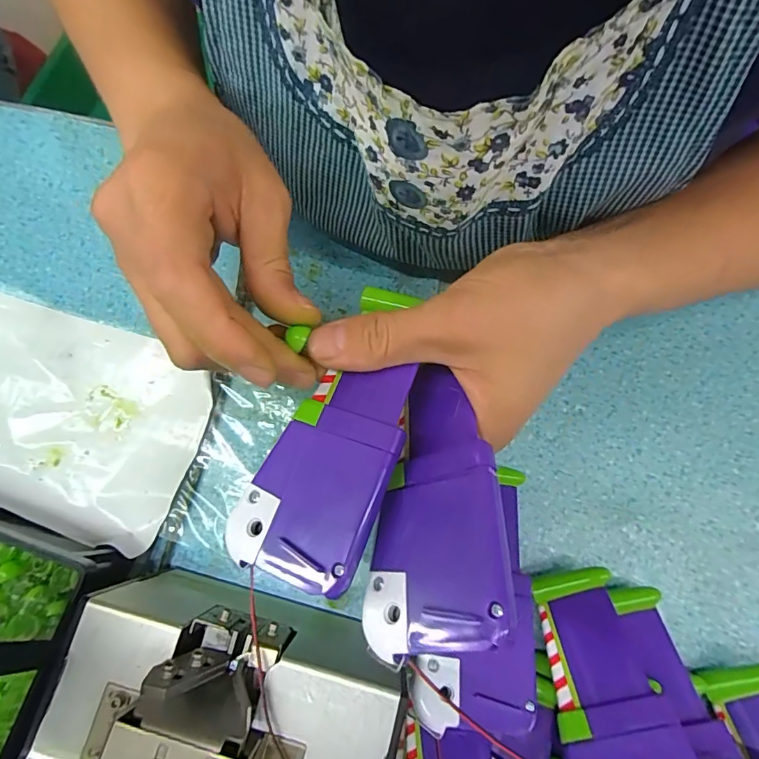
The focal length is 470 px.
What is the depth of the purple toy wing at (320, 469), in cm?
18.2
